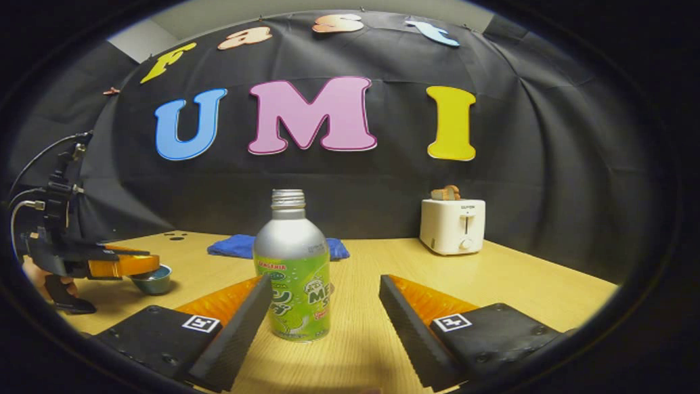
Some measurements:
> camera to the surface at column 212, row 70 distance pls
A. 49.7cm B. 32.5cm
A.
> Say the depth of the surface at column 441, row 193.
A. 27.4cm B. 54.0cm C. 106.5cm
B.
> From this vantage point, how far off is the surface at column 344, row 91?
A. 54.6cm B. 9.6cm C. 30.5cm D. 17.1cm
A.
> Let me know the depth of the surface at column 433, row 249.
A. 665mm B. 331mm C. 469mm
C.
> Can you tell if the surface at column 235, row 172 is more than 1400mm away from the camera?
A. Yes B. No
B.
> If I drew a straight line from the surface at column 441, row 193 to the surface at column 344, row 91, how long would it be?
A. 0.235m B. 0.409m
B.
